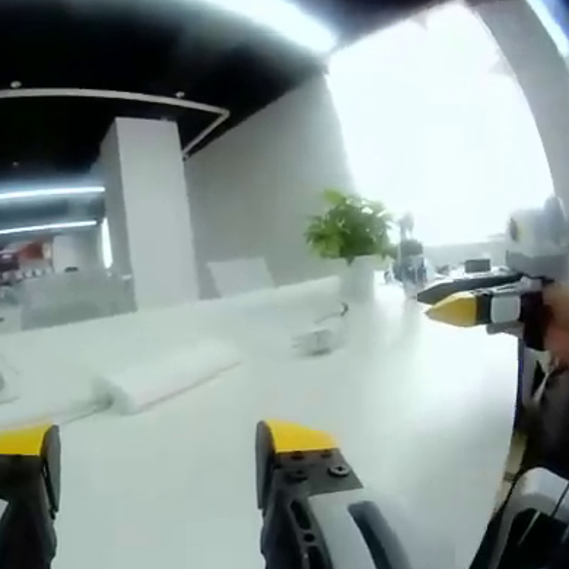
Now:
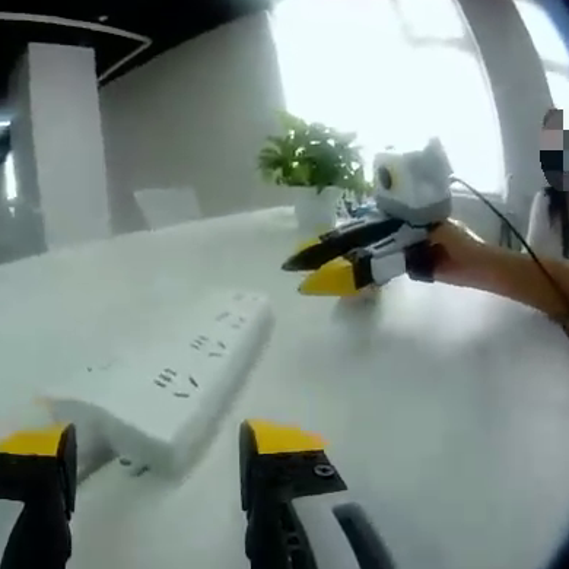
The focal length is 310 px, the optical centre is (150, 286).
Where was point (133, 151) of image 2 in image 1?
[218, 220]
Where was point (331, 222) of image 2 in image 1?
[370, 287]
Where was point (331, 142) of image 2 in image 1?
[366, 213]
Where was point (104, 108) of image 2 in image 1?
[189, 179]
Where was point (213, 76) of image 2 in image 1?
[285, 145]
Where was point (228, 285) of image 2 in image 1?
[237, 341]
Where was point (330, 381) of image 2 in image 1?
[246, 393]
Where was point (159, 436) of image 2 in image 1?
[133, 393]
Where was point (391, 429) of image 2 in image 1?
[259, 417]
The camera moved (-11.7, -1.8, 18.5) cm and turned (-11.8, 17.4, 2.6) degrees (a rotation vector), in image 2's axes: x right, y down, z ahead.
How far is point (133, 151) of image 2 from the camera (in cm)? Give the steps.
In image 1: (218, 220)
Lens distortion: too large to triangulate
Depth by eye ~ 316.4 cm
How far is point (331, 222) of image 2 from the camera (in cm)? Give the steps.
In image 1: (370, 287)
Lens distortion: too large to triangulate
Depth by eye ~ 76.0 cm
